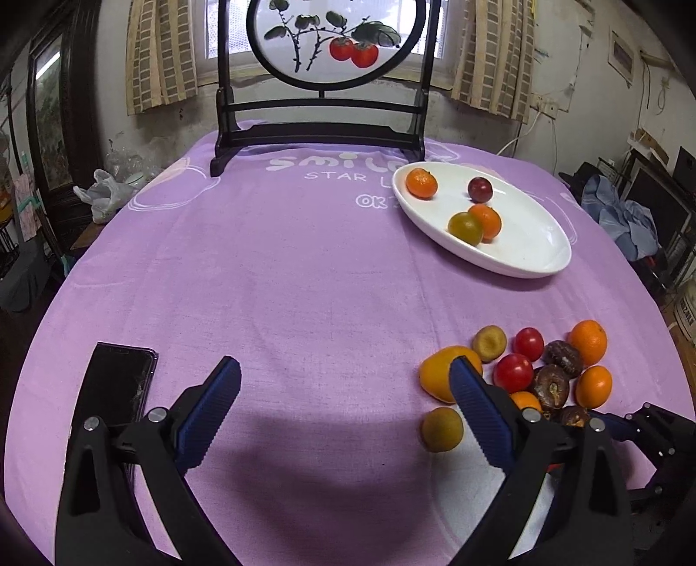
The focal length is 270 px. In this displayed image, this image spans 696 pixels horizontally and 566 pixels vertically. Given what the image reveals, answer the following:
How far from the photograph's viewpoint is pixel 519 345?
174 mm

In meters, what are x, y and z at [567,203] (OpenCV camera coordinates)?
(0.470, -0.175, 0.398)

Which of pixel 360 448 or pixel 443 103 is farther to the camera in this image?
pixel 443 103

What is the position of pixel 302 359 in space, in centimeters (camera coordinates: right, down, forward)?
(-2.8, 4.9, 17.5)

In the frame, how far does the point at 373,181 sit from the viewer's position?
0.356 meters

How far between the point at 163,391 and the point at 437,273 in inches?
9.89

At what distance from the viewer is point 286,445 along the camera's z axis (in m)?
0.136

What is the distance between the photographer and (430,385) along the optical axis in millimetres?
151

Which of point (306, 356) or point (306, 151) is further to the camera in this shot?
point (306, 151)

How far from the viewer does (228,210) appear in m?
0.290

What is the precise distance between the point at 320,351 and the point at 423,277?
4.67 inches

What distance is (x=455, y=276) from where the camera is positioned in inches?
9.53

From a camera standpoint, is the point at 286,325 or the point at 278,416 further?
the point at 286,325

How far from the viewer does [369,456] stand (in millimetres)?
135

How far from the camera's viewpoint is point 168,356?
0.163 m

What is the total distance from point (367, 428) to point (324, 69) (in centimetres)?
47.3

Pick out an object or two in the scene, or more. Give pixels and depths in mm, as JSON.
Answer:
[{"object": "purple-clothed desk", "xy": [304, 283], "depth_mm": 222}]
